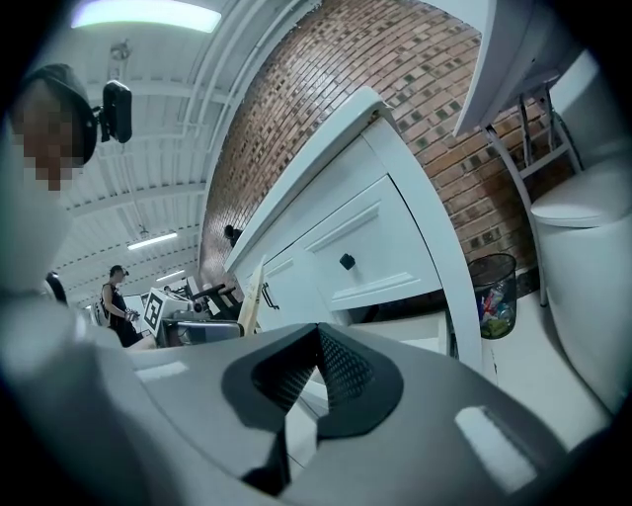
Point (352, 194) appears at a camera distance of 0.272 m.
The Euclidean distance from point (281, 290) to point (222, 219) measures 2.020 m.
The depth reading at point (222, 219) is 1.975 m.
